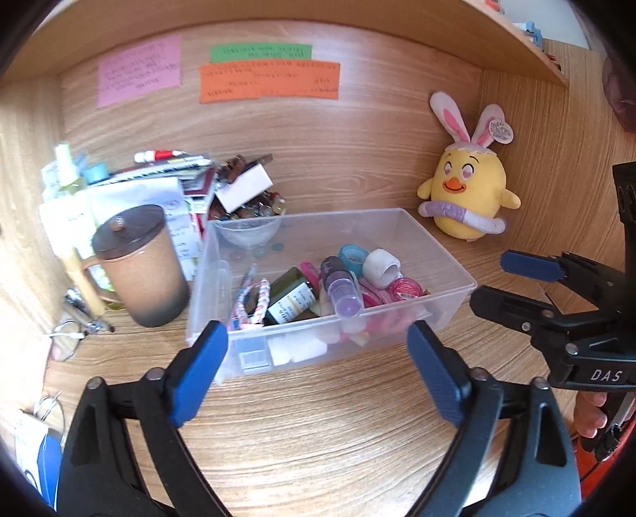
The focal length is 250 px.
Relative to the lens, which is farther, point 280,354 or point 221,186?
point 221,186

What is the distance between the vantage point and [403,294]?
0.236m

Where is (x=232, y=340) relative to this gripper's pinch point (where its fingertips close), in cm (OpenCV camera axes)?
(-5.7, 2.1, 1.9)

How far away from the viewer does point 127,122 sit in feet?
0.790

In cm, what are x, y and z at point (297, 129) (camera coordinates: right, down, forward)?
(-3.0, -19.6, 33.8)

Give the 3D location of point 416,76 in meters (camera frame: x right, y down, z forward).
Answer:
(0.174, -0.316, 0.315)

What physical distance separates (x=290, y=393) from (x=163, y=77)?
0.423 m

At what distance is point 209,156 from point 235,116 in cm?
7.2

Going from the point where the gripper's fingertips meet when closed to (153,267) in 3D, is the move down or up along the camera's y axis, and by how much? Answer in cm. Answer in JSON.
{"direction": "up", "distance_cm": 2.5}

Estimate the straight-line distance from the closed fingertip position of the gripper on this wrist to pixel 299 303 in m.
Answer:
0.092

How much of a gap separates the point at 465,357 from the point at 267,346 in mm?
209

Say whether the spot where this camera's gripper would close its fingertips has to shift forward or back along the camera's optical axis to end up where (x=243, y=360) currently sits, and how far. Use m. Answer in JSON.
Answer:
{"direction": "forward", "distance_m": 0.045}

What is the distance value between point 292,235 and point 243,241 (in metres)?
0.062

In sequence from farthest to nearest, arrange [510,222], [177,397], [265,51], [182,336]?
[510,222]
[265,51]
[182,336]
[177,397]

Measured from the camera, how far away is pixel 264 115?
12.25 inches

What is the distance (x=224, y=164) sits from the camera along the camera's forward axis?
1.107ft

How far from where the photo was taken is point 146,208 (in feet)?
0.687

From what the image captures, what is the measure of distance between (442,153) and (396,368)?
426 mm

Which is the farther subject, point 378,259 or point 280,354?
point 378,259

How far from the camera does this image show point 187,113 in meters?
0.273

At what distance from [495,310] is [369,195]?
0.369m

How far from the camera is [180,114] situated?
269 millimetres

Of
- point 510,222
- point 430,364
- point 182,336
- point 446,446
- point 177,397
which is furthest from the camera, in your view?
point 510,222

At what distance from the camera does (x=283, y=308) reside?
0.707 feet

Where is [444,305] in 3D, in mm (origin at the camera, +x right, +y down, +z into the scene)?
(120, 46, 206)

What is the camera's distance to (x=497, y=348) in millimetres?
218

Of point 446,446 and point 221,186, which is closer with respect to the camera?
point 446,446
